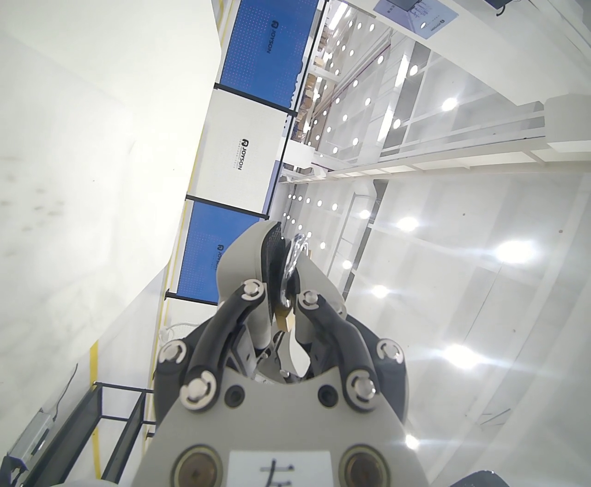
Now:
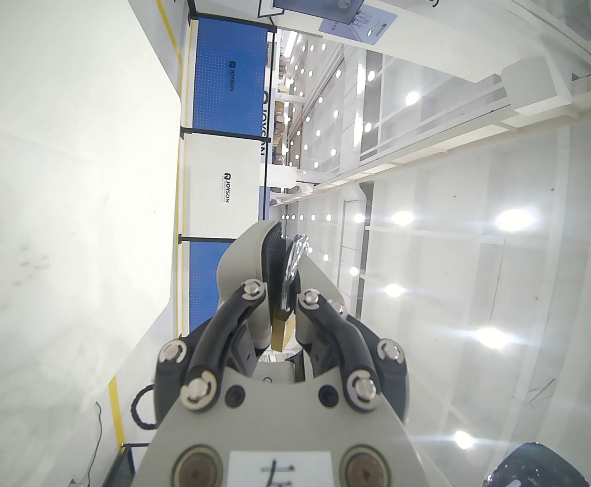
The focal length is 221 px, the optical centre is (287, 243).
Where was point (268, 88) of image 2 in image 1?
[307, 59]
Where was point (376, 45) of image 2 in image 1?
[428, 40]
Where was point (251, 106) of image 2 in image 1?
[284, 74]
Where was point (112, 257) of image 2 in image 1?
[125, 211]
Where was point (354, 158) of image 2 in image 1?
[375, 153]
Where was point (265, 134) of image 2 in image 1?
[292, 107]
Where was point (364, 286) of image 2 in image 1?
[353, 281]
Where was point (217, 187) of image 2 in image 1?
[232, 152]
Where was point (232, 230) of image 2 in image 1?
[238, 198]
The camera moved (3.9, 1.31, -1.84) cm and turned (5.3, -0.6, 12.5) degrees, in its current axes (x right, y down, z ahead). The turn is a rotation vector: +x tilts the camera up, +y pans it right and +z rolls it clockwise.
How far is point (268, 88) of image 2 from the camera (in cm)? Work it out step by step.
In image 1: (307, 59)
Lens distortion: too large to triangulate
Depth by eye ≈ 293.4 cm
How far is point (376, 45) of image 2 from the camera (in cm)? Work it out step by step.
In image 1: (428, 40)
Lens distortion: too large to triangulate
Depth by eye ≈ 255.7 cm
